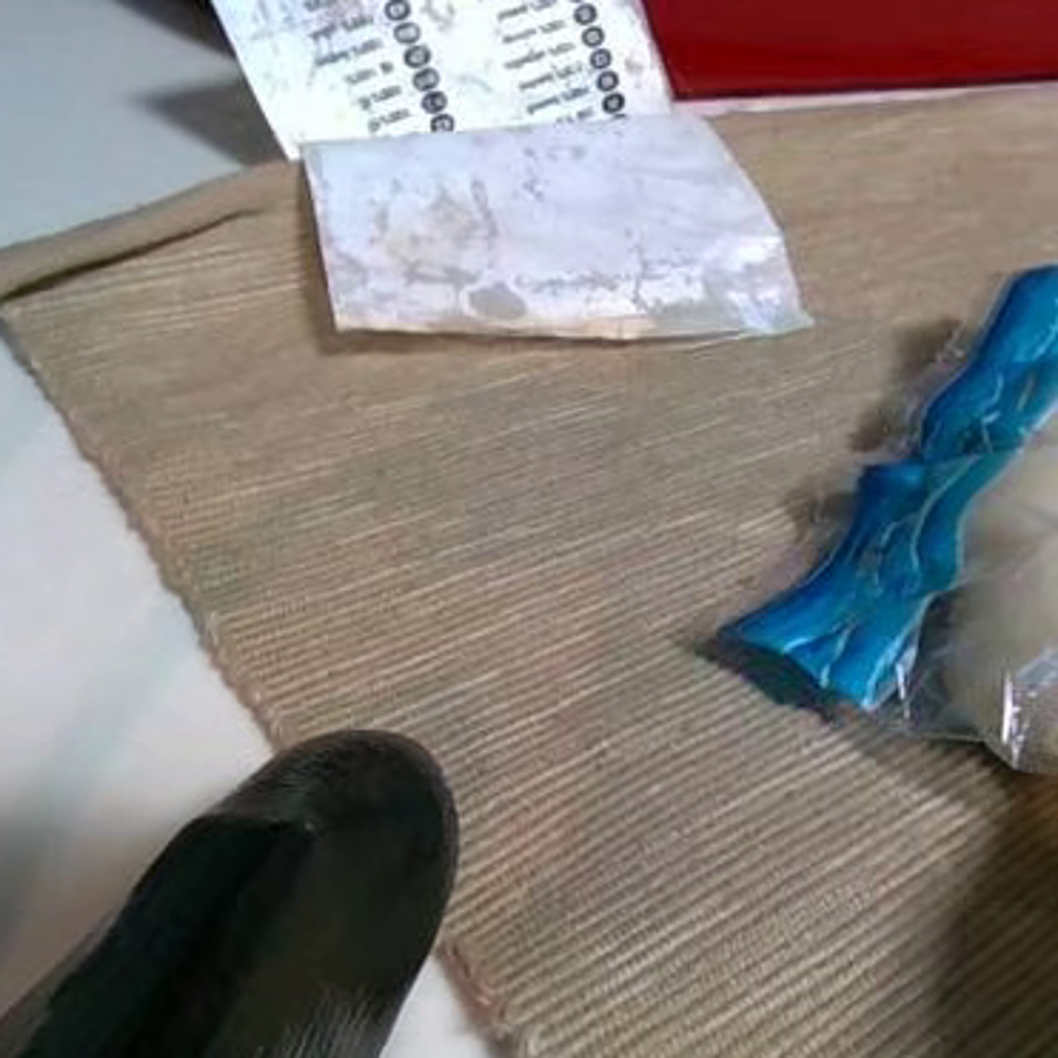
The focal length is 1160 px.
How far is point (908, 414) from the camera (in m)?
0.167
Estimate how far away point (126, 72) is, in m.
0.213
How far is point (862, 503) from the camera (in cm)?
14.8
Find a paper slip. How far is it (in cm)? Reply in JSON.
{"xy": [335, 67], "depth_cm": 19.2}
